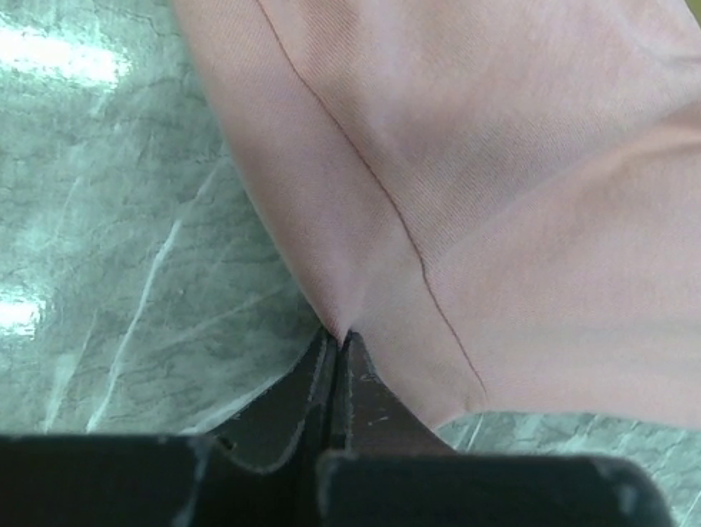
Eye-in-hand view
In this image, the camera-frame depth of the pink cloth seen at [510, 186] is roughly 7 in.
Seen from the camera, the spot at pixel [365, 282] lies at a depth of 7 in.
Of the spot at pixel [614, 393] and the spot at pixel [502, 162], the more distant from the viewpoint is the spot at pixel [614, 393].
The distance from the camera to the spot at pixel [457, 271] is 7 in.
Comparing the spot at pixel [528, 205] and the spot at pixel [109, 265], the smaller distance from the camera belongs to the spot at pixel [109, 265].
